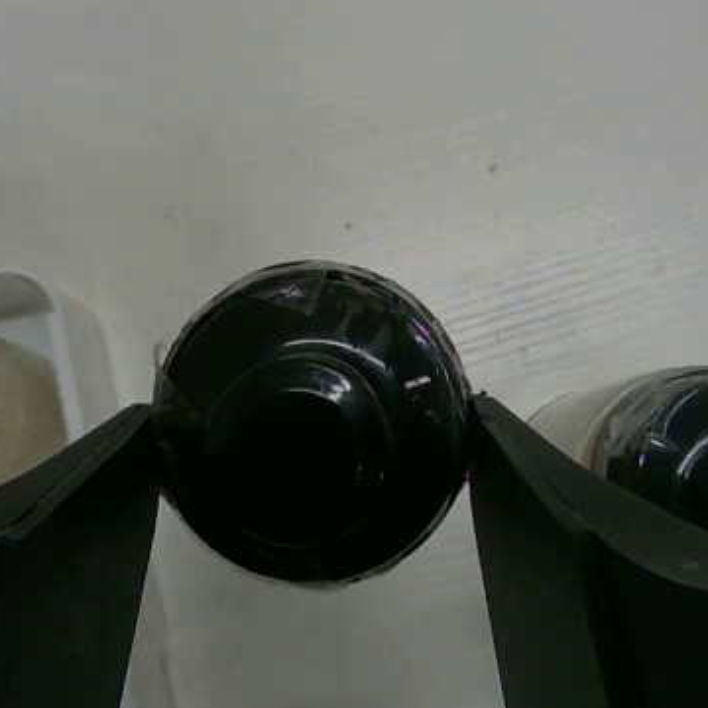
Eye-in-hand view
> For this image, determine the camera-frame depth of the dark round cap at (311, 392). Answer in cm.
13.0 centimetres
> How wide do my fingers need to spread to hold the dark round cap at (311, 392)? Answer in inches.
2.2 inches
